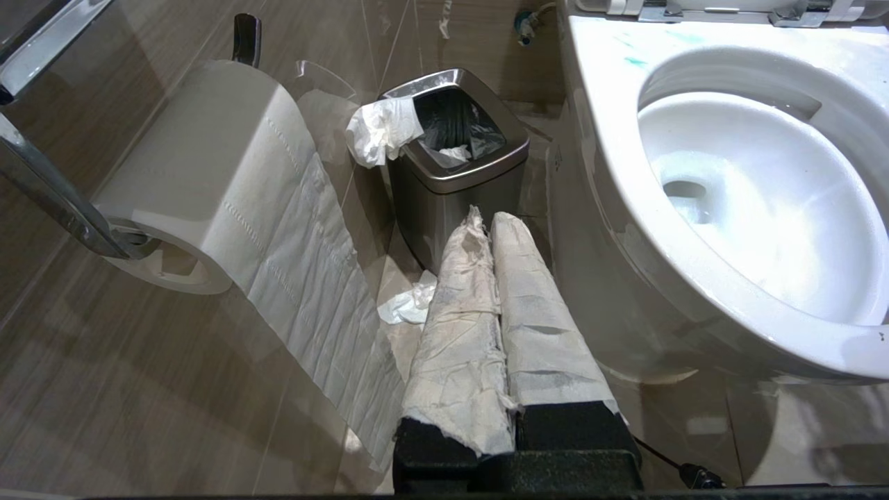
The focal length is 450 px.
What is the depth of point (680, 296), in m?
0.405
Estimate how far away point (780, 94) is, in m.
0.584
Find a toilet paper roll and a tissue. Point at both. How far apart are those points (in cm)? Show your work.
Toilet paper roll: at (220, 188), depth ≈ 19.5 cm
Tissue: at (384, 127), depth ≈ 65.8 cm
Offset across the image ≈ 15.7 cm
Depth offset = 65.8 - 19.5 = 46.3 cm
Straight-line distance = √(offset across the image² + depth offset²) = √(15.7² + 46.3²) = 48.9 cm
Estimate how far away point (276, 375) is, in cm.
45.6
